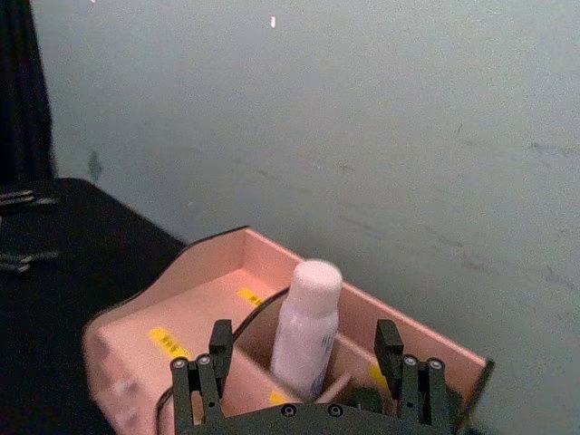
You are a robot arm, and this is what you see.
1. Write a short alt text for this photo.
A robot gripper reaches toward a pale bottle standing in a pink organizer beside a plain wall.
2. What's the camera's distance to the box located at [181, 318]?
Approximately 34.0 centimeters
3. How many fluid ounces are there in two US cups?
Two US cups equal 16 US fluid ounces.
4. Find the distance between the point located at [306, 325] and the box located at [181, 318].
Approximately 15.0 centimeters
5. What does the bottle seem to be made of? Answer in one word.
Plastic
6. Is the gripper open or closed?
It is open.
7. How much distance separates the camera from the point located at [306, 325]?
Approximately 24.5 centimeters
